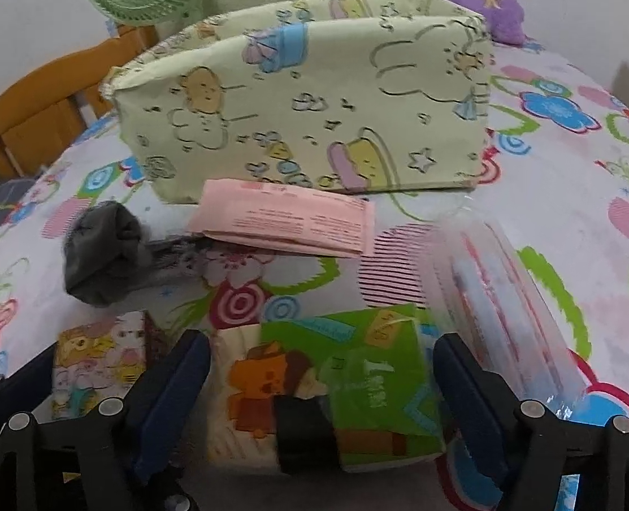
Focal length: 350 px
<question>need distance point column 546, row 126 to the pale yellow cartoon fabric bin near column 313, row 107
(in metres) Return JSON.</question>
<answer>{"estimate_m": 0.202}</answer>
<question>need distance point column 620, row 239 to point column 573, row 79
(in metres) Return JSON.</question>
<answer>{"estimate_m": 0.289}</answer>
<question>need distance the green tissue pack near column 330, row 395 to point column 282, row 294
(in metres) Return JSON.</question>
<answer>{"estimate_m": 0.068}</answer>
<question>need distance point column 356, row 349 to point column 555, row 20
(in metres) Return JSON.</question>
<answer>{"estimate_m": 0.756}</answer>
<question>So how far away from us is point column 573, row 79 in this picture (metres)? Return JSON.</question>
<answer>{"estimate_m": 0.290}</answer>
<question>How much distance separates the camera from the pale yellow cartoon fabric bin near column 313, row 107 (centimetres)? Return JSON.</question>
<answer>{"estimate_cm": 15.2}</answer>
